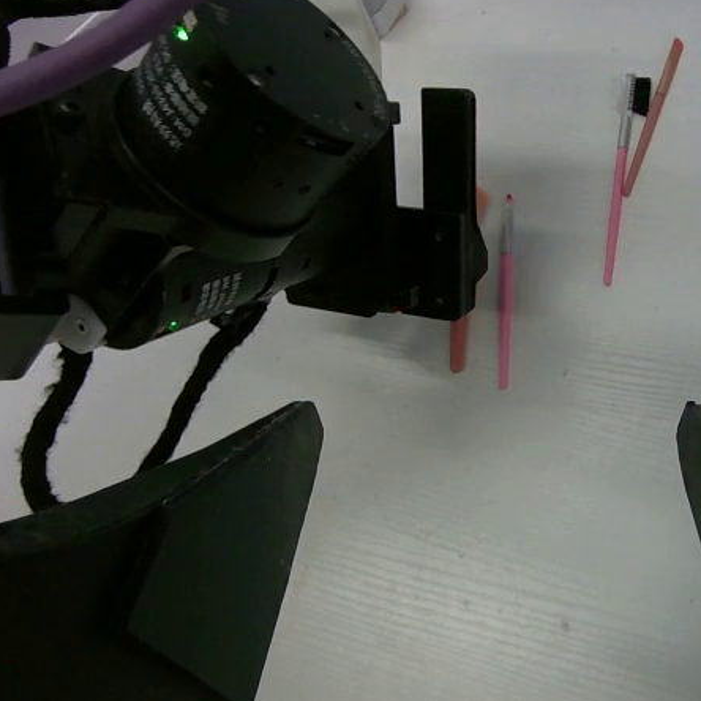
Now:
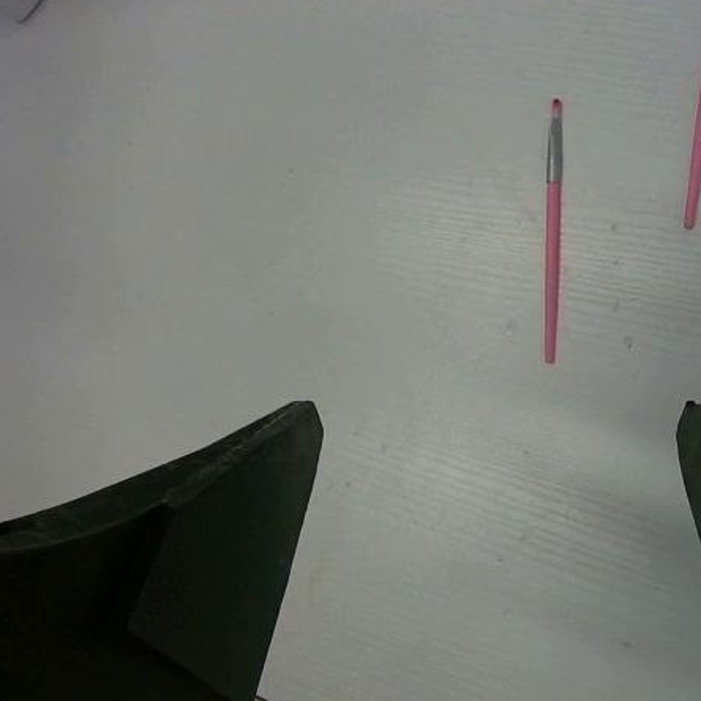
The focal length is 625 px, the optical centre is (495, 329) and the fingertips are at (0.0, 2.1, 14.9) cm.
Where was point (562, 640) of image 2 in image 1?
[512, 626]
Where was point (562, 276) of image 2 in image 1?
[512, 322]
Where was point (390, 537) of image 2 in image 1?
[368, 543]
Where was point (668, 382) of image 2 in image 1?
[597, 402]
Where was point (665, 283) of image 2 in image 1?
[591, 327]
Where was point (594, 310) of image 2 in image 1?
[537, 348]
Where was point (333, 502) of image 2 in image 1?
[321, 514]
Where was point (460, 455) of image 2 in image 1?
[429, 468]
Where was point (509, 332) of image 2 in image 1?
[470, 366]
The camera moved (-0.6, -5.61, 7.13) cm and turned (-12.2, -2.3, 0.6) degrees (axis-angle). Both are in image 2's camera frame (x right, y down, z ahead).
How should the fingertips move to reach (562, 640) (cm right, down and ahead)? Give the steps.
In image 1: (512, 626)
Lens distortion: small
Without the rotation = (512, 626) rotated by (12.2, 2.3, -0.6) degrees = (537, 476)
Disparity in y = 476 − 640 = -164 px
Pixels from centre = 476 − 329 = 147 px
Depth = (focal length × move down − pixels from centre × move ahead) ÷ disparity = (625 × (-5.61) − 147 × 7.13) ÷ (-164) = (-3506.25 − 1048.11) ÷ (-164) = -4554.36 ÷ (-164) = 27.8 cm
Right of the camera ≈ 3.0 cm
Down from the camera ≈ 14.0 cm
Offset = (right, down, depth) − fingertips = (3.0, 14.0, 27.8) − (0.0, 2.1, 14.9) = (3.0, 11.9, 12.9) cm
Between the fingers? no
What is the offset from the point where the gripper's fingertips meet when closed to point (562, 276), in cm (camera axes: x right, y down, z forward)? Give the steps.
In image 1: (512, 322)
Lens distortion: small
Without the rotation = (512, 322) rotated by (12.2, 2.3, -0.6) degrees = (537, 186)
Disparity in y = 186 − 276 = -90 px
Pixels from centre = 186 − 329 = -143 px
Depth = (focal length × move down − pixels from centre × move ahead) ÷ disparity = (625 × (-5.61) − (-143) × 7.13) ÷ (-90) = (-3506.25 − (-1019.59)) ÷ (-90) = -2486.66 ÷ (-90) = 27.6 cm
Right of the camera = (x − centre x) × depth ÷ focal length = (562 − 495) × 27.6 ÷ 625 = 3.0 cm
Down from the camera = (y − centre y) × depth ÷ focal length = (276 − 329) × 27.6 ÷ 625 = -2.3 cm
Offset = (right, down, depth) − fingertips = (3.0, -2.3, 27.6) − (0.0, 2.1, 14.9) = (3.0, -4.4, 12.7) cm
Between the fingers? no
